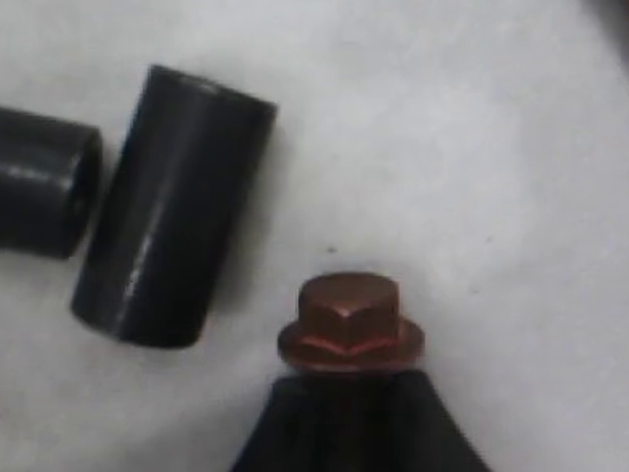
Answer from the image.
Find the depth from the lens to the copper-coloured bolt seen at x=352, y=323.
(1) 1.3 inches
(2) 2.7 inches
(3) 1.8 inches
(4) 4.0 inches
4
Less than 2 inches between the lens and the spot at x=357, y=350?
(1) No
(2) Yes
1
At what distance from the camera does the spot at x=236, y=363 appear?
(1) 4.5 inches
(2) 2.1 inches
1
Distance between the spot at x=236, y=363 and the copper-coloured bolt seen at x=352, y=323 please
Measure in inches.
0.9 inches
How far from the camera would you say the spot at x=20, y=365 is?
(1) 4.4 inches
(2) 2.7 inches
1
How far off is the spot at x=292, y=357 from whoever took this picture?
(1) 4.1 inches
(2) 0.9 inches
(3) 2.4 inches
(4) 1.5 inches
1
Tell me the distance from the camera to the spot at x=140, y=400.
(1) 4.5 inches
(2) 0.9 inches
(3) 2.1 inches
1
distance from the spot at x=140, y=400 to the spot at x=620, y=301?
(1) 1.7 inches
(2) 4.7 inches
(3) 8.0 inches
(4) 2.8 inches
4
